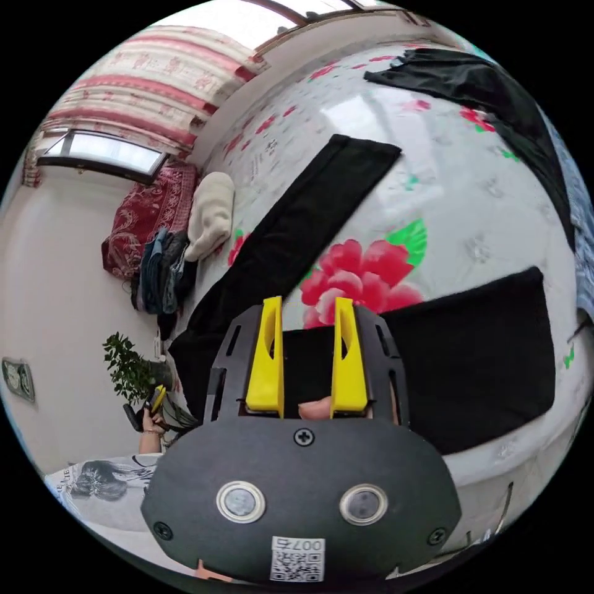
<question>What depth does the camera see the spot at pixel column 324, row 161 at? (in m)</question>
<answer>0.323 m, roughly.</answer>
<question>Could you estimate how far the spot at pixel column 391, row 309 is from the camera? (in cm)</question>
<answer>Approximately 22.0 cm.</answer>
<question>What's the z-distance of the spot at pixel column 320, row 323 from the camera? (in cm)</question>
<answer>Maybe 29.3 cm.</answer>
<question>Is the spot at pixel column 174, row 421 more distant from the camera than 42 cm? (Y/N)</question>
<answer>Y</answer>
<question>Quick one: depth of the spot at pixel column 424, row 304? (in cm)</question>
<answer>18.3 cm or so.</answer>
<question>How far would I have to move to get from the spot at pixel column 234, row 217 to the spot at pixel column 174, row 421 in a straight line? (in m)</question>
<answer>Approximately 1.451 m.</answer>
